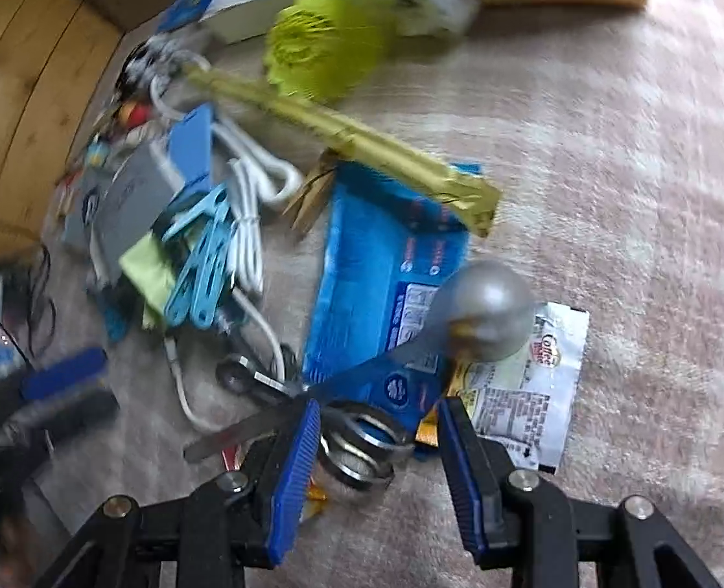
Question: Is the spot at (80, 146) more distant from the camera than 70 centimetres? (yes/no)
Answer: no

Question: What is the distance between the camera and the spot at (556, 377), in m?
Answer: 0.131 metres

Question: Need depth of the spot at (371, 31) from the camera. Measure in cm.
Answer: 17.9 centimetres

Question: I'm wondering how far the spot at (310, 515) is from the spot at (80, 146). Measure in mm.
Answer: 476 millimetres

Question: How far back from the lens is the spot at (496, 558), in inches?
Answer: 2.3 inches

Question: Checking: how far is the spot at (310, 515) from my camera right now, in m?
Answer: 0.166 metres

